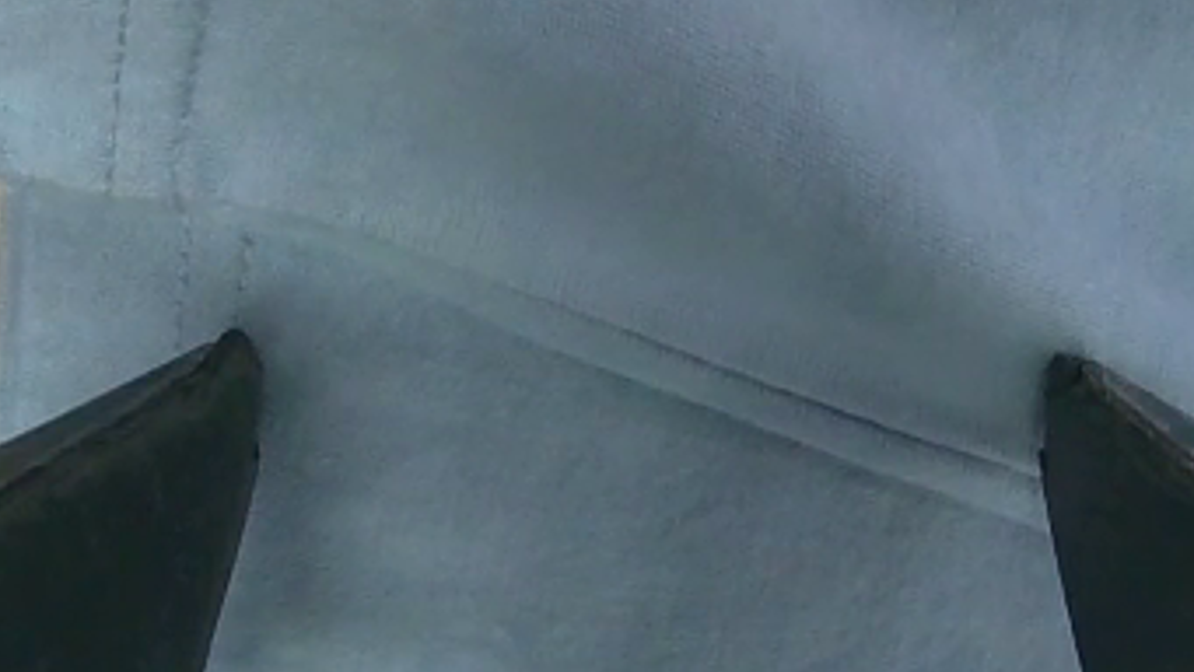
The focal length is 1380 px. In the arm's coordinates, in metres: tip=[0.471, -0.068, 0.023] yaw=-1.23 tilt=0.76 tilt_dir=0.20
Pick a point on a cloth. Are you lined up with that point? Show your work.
Cloth: at (656, 155)
Going straight down, the gripper lands at: (642, 366)
Offset right in the picture ≈ 0.001 m
Offset up in the picture ≈ 0.025 m
Picture right, in the arm's axes = (cos(yaw), sin(yaw)) = (cos(-1.23), sin(-1.23)) = (0.334, -0.942)
Picture up, in the arm's axes = (-sin(yaw), cos(yaw)) = (0.942, 0.334)
Move = offset right × picture right + offset up × picture up = 0.001 × (0.334, -0.942) + 0.025 × (0.942, 0.334) = (0.024, 0.007) m
Goal = tip + move = (0.471, -0.068) + (0.024, 0.007) = (0.495, -0.061) m
Length of the move = √(0.024² + 0.007²) = 0.025 m
Lined up (within 0.02 m)? 0.025 ≥ 0.02, so no
